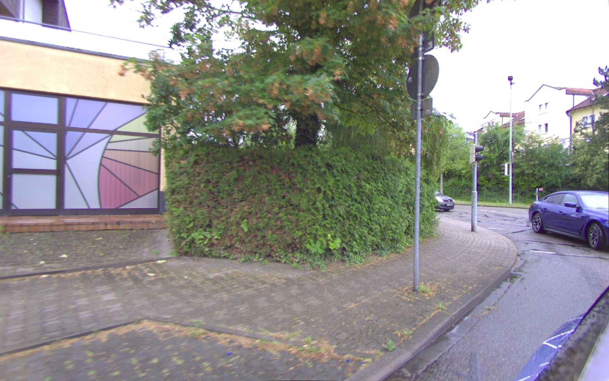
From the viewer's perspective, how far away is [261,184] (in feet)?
16.6

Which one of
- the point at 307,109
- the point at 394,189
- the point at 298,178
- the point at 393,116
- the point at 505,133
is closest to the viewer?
the point at 307,109

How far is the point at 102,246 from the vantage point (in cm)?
589

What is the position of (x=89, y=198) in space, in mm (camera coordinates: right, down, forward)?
(-5377, 283, 8042)

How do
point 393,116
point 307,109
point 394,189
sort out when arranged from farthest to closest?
point 394,189 > point 393,116 > point 307,109

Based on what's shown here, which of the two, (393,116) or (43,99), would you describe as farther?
(43,99)

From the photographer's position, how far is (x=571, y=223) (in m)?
9.19

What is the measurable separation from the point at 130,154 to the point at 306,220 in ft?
19.4

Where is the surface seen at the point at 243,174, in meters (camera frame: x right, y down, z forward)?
(-0.92, -0.20, 5.13)

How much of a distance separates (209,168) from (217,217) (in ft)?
2.62

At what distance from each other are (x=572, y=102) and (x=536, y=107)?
5.35 metres

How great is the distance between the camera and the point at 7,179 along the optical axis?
736 cm

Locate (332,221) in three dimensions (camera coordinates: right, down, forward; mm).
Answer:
(520, 546, 5167)

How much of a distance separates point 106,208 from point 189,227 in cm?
415

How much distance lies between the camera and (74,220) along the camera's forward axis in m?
6.82

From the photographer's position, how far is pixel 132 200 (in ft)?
27.6

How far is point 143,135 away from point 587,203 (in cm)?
1395

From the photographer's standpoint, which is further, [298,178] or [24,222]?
[24,222]

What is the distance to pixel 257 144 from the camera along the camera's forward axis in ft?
19.5

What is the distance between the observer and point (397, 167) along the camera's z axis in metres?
6.66

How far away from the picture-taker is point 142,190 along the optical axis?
8.51m

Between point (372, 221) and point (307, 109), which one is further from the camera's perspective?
point (372, 221)

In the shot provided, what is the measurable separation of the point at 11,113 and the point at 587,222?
48.3 ft
